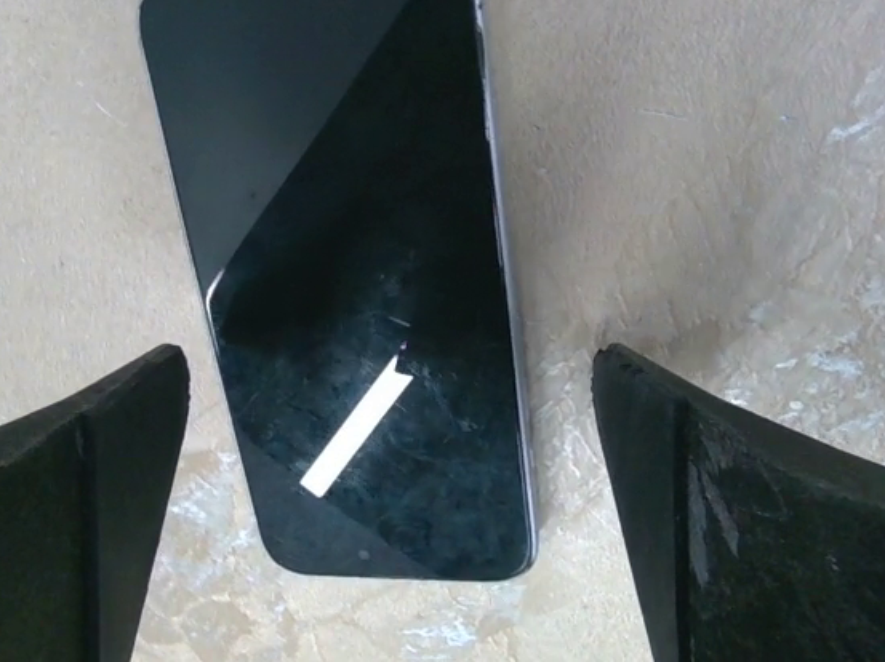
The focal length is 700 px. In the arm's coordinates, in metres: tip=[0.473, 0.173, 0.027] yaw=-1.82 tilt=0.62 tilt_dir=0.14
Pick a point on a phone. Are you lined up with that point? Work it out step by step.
Phone: at (312, 42)
Where the gripper would land if lowered straight down: (395, 354)
Offset right in the picture ≈ -0.017 m
Offset up in the picture ≈ 0.065 m
Picture right, in the arm's axes = (cos(yaw), sin(yaw)) = (cos(-1.82), sin(-1.82)) = (-0.247, -0.969)
Picture up, in the arm's axes = (-sin(yaw), cos(yaw)) = (0.969, -0.247)
Move = offset right * picture right + offset up * picture up = -0.017 * (-0.247, -0.969) + 0.065 * (0.969, -0.247) = (0.067, 0.000) m
New position = tip + move = (0.473, 0.173) + (0.067, 0.000) = (0.540, 0.173) m
Distance to move = sqrt(0.067^2 + 0.000^2) = 0.067 m
Lined up (within 0.02 m)? 0.067 >= 0.02, so no
